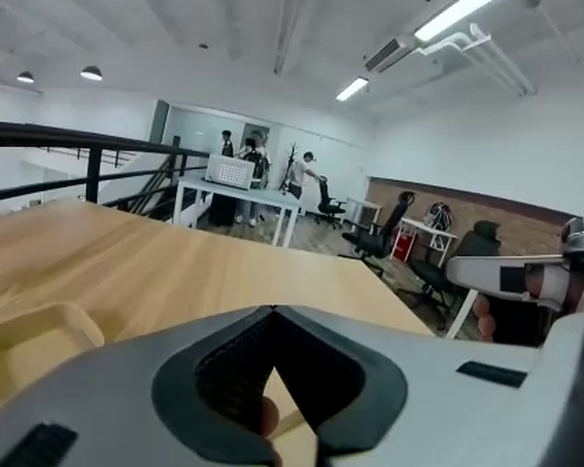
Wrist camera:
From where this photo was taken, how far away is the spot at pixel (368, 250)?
2.35 m or so.

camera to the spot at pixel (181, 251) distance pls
It's roughly 0.52 m from the lens.

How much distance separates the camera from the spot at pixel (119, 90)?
Somewhere near 3.46 m.

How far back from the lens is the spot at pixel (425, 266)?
About 1.91 m.

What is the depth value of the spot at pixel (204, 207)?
Around 3.29 m.

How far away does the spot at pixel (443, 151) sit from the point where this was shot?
About 2.80 m from the camera.

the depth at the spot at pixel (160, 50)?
Roughly 3.25 m.

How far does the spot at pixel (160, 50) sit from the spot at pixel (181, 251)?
The distance is about 5.90 m.

